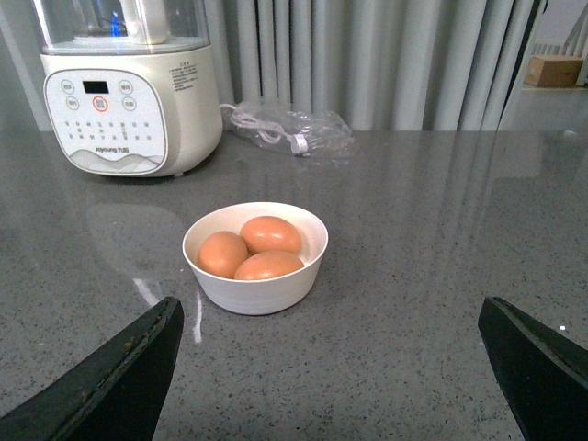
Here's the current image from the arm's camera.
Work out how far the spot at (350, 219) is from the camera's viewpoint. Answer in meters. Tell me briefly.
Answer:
In this image, the depth of the spot at (350, 219) is roughly 0.415 m.
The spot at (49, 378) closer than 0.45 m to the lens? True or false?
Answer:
True.
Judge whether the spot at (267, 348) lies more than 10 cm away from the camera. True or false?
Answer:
True.
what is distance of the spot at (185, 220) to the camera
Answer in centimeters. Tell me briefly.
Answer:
In this image, the depth of the spot at (185, 220) is roughly 41.5 cm.
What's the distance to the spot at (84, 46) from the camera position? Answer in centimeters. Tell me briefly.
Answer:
The depth of the spot at (84, 46) is 42.4 cm.
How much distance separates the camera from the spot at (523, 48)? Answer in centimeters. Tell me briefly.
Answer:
From the viewpoint of this photo, the spot at (523, 48) is 64.8 cm away.
